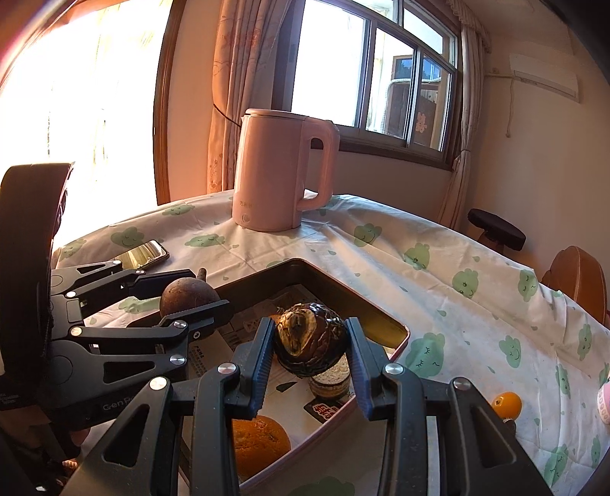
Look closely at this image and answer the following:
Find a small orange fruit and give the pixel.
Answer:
[506,405]

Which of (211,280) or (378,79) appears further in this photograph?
(378,79)

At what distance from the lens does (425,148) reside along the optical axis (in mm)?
1647

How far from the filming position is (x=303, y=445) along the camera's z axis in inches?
3.88

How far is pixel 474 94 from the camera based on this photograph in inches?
50.40

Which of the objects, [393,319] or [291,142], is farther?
[291,142]

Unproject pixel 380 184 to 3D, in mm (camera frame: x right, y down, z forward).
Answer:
(504, -544, 1509)

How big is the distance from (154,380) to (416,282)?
1.087 ft

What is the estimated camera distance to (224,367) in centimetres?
7.7

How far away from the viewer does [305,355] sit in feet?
0.32

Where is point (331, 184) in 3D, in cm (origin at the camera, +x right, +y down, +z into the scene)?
(4.0, -13.3, 38.0)

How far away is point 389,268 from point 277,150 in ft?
0.84

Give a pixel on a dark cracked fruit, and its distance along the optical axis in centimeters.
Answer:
(311, 343), 9.7 centimeters

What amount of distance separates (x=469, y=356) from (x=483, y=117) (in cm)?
259.4

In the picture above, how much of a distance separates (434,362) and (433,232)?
238 millimetres

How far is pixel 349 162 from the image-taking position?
1.30 meters

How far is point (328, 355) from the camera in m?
0.10

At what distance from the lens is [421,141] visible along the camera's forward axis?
5.388 feet

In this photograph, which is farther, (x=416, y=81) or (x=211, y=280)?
(x=416, y=81)
